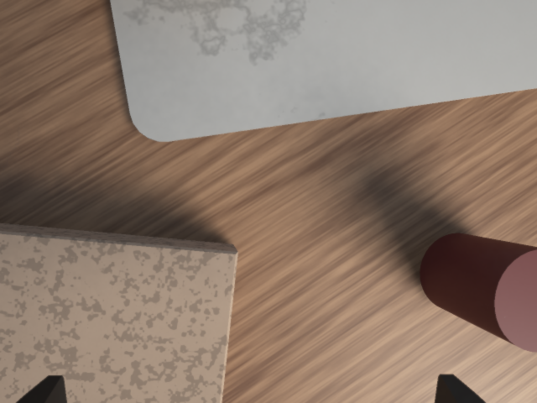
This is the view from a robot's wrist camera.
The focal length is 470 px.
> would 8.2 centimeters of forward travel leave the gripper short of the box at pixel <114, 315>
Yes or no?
No
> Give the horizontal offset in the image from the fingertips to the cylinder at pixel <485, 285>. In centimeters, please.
Right 7.2 centimeters
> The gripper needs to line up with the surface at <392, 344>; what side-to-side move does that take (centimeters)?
Right 5.5 centimeters
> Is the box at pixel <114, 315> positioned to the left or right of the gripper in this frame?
Left
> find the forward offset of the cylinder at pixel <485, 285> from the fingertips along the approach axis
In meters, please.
0.036 meters
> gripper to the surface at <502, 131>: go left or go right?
Right
